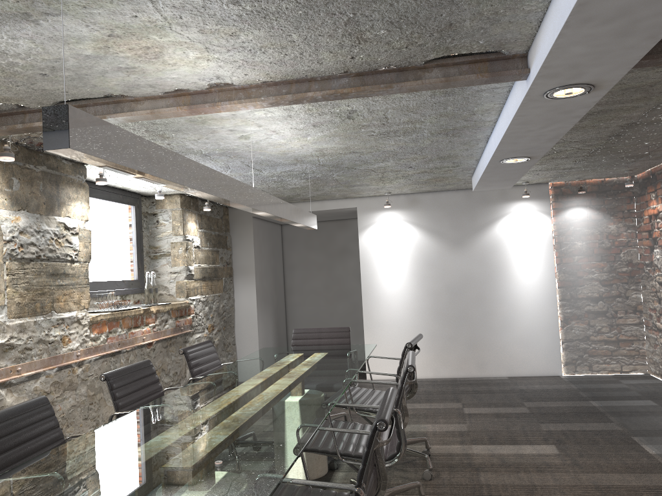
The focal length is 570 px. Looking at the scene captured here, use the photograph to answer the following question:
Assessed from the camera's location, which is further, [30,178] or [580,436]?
[580,436]

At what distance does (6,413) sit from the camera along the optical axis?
2130mm

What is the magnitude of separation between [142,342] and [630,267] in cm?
374

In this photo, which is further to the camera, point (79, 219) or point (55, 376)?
point (79, 219)

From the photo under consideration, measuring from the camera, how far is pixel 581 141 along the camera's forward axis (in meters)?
4.24

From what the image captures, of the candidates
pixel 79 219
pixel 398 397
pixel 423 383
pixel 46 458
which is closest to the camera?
pixel 46 458

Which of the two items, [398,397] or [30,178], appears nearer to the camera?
[398,397]

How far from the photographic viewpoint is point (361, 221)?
6.78 metres

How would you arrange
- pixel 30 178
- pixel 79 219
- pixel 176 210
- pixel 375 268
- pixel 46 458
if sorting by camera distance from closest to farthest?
pixel 46 458 → pixel 30 178 → pixel 79 219 → pixel 176 210 → pixel 375 268

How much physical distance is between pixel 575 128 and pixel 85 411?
3.84 meters

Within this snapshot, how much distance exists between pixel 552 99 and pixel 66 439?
2.58m

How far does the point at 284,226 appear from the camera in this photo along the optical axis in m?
8.35

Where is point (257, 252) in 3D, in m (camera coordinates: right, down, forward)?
(-0.91, 0.06, 7.14)

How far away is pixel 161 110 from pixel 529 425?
359 centimetres

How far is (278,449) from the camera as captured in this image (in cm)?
188

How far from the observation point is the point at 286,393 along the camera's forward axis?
276 cm

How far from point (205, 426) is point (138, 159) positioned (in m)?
1.08

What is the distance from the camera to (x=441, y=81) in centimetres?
243

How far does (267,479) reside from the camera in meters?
1.61

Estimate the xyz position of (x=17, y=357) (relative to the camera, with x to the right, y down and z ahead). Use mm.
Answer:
(-1821, 636, 3325)

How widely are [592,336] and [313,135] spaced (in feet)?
10.3

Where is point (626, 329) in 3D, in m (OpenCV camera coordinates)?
(2.12, 0.59, 4.12)

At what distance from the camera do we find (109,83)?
2.48m
